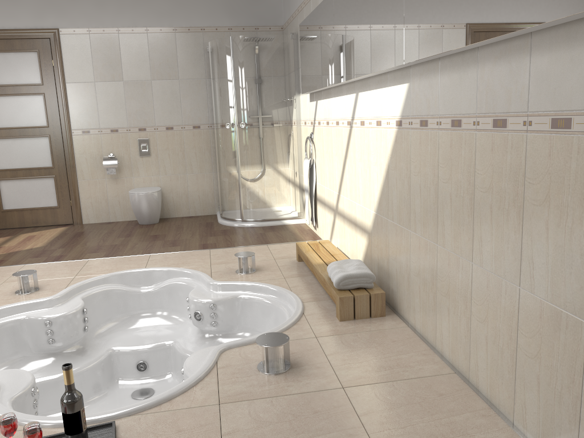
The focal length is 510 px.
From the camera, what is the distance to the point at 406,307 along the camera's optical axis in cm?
267

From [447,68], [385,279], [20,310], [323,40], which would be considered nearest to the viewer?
[447,68]

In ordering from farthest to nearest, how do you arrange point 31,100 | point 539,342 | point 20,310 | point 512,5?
1. point 31,100
2. point 20,310
3. point 539,342
4. point 512,5

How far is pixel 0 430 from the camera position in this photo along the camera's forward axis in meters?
1.64

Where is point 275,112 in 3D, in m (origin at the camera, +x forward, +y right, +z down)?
(5.09, -0.17, -1.08)

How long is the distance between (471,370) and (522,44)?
4.08 ft

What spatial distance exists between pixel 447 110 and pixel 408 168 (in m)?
0.49

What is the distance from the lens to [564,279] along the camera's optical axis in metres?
1.45

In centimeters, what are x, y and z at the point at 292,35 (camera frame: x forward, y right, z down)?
(498, 0, -181)

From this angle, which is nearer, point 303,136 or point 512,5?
point 512,5

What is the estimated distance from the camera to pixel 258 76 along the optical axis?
16.4 feet

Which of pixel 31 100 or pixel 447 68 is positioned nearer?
pixel 447 68

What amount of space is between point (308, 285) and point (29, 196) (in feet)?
12.9

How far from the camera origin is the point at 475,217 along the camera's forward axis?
191cm

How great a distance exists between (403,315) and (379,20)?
1.54m

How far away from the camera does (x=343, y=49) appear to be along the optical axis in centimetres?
318

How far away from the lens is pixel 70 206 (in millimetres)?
5766

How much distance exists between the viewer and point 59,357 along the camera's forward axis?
3.24 meters

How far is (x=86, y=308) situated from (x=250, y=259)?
118 cm

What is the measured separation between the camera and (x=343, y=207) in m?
3.78

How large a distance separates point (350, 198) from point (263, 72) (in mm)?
2055

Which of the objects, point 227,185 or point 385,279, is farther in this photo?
point 227,185

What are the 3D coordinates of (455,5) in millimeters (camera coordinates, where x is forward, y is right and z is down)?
(1783, 578, -753)
